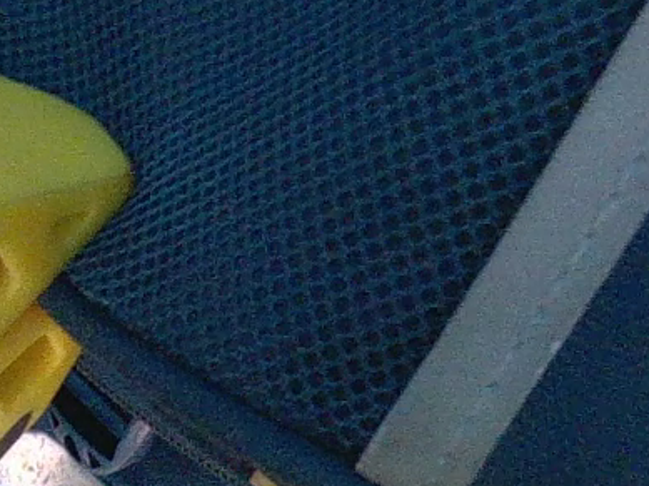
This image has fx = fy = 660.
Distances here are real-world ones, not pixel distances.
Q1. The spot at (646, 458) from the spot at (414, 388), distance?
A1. 22 mm

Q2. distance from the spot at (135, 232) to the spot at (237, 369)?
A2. 21 mm

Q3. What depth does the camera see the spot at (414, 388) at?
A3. 64 mm

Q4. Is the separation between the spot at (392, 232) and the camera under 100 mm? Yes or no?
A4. Yes

